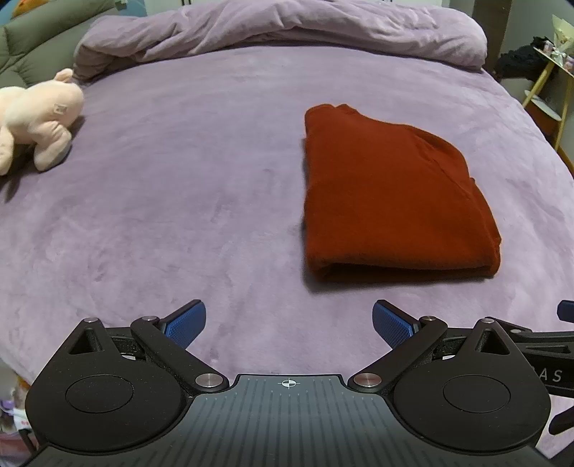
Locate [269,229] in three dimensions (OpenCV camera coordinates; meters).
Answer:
(-0.018, -0.009, 0.294)

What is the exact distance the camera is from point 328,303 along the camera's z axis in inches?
9.44

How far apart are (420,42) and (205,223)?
2.823 feet

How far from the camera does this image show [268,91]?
0.496 meters

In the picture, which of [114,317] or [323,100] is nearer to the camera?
[114,317]

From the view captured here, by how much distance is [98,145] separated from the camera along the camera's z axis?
43.2 centimetres

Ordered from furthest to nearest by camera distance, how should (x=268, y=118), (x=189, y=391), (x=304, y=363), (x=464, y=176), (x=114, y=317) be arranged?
(x=268, y=118) > (x=464, y=176) > (x=114, y=317) > (x=304, y=363) > (x=189, y=391)

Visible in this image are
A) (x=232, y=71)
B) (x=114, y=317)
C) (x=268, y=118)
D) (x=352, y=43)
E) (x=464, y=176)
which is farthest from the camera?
(x=352, y=43)

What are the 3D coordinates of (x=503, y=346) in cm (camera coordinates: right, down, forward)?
(7.6, 3.8, 6.5)

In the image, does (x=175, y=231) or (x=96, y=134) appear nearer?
(x=175, y=231)

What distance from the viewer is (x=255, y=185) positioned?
1.100ft

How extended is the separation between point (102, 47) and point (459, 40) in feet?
4.093

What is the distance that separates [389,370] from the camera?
65 mm

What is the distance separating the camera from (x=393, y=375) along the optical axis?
62mm

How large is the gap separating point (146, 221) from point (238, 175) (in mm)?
136

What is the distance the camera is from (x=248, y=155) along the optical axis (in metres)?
0.372

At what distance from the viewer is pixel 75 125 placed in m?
0.511

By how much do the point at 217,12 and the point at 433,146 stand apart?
0.844 m

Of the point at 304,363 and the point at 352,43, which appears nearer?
the point at 304,363

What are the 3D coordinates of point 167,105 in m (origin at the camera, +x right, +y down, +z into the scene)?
(-0.259, -0.288, 0.494)

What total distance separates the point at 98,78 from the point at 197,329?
118.4cm

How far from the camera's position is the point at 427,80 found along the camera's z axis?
1.783 ft

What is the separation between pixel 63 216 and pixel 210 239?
283 millimetres
